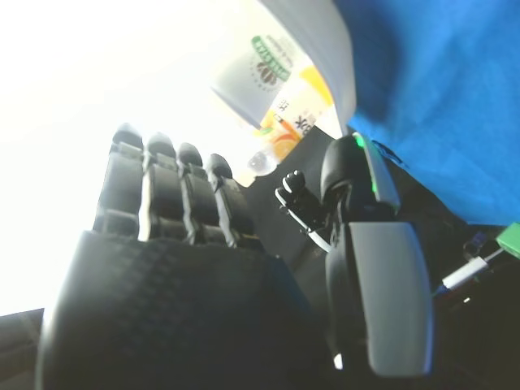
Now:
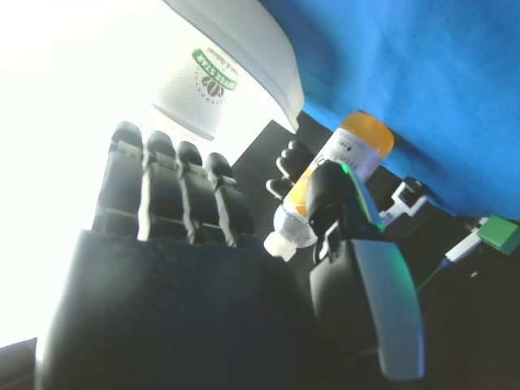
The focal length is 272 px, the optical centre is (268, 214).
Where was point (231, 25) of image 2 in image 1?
[303, 14]
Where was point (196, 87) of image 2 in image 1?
[250, 72]
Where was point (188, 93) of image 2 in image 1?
[243, 77]
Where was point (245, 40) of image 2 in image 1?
[314, 30]
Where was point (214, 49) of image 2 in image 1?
[272, 37]
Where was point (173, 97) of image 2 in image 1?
[228, 81]
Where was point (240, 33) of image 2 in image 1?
[309, 23]
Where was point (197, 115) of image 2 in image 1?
[248, 101]
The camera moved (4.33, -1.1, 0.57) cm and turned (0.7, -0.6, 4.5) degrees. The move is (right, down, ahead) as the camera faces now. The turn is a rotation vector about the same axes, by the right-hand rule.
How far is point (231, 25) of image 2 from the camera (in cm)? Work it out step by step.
Same point in image 1: (303, 14)
Lens distortion: small
With the camera's turn undone = (303, 14) rotated by (-0.7, 0.6, -4.5) degrees = (290, 17)
Parallax in x = 290 − 231 = 59 px
Pixels from centre = 290 − 268 = 22 px
Depth = (focal length × move right − pixels from centre × move ahead) / parallax = (272 × 4.33 − 22 × 0.57) / 59 = (1177.76 − 12.54) / 59 = 1165.22 / 59 = 19.7 cm
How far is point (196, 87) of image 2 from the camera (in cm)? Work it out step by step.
Same point in image 1: (250, 72)
Lens distortion: small
With the camera's turn undone = (250, 72) rotated by (-0.7, 0.6, -4.5) degrees = (242, 78)
Parallax in x = 242 − 196 = 46 px
Pixels from centre = 242 − 268 = -26 px
Depth = (focal length × move right − pixels from centre × move ahead) / parallax = (272 × 4.33 − (-26) × 0.57) / 46 = (1177.76 − (-14.82)) / 46 = 1192.58 / 46 = 25.9 cm
